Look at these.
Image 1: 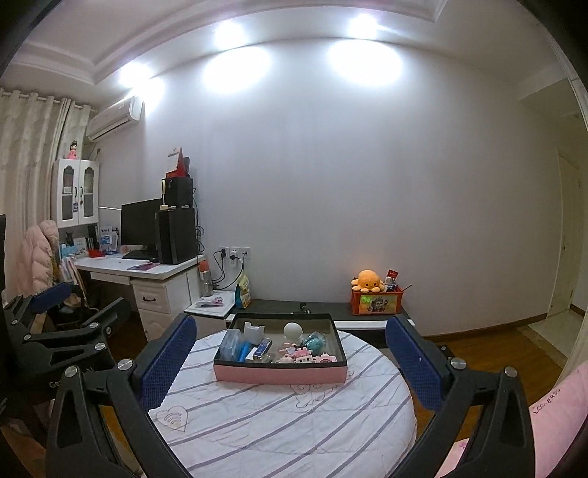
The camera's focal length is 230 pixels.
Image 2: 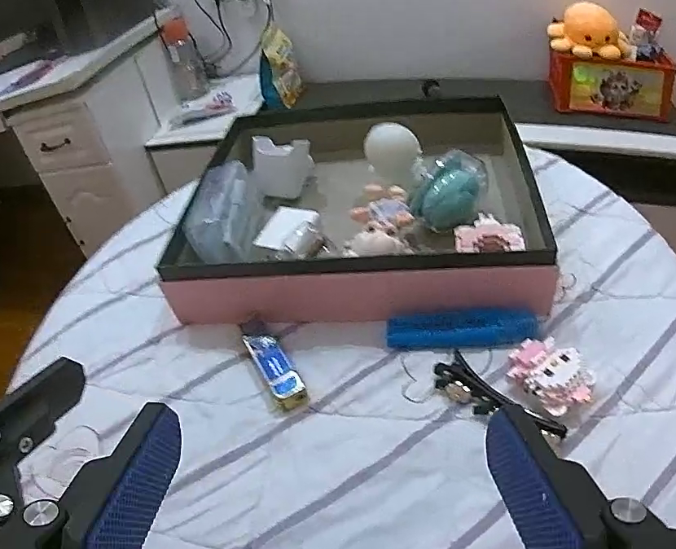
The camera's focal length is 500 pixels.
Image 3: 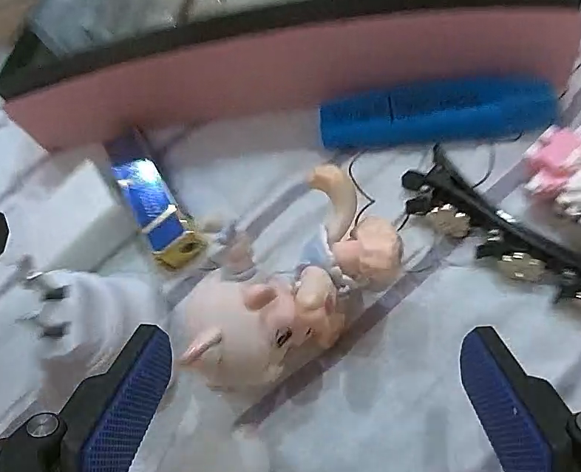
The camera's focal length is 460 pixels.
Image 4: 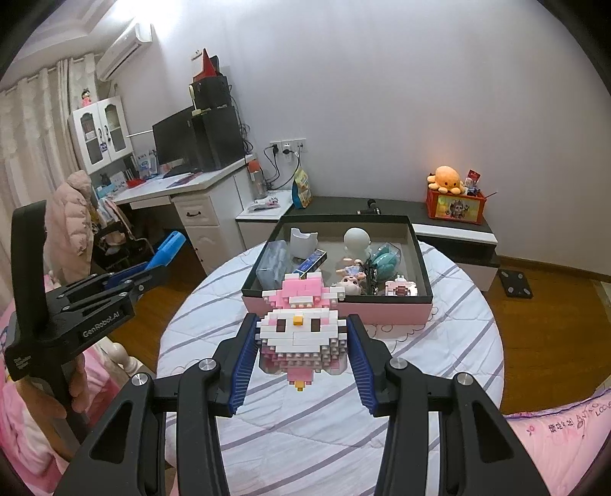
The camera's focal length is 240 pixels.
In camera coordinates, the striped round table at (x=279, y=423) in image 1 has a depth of 0.31 m.
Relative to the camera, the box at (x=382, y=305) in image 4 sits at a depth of 0.29 m.
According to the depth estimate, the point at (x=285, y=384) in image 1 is 0.41 m from the camera.
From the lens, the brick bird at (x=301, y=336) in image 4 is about 0.10 m away.
